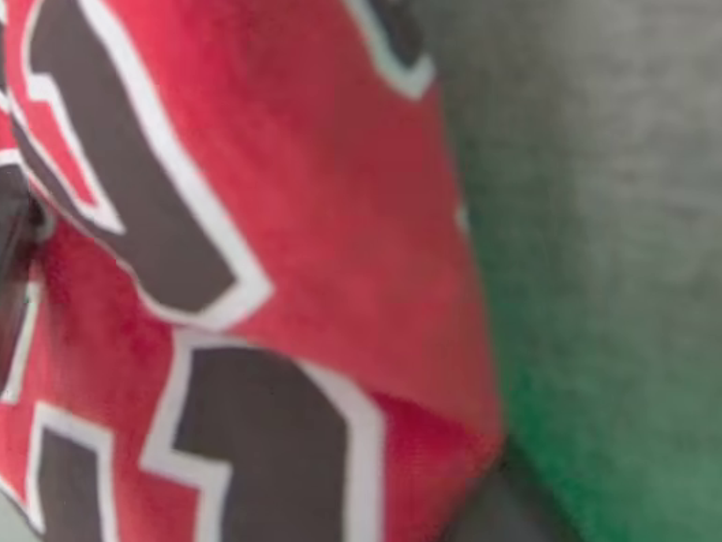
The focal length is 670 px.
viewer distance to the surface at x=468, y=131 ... 7.3 centimeters
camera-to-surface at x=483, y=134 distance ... 7.1 centimeters
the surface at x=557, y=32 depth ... 6.0 centimeters
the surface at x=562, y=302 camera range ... 7.4 centimeters
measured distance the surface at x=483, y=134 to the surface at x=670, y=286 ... 2.0 centimeters
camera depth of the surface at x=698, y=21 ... 5.3 centimeters
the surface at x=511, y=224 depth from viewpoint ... 7.4 centimeters
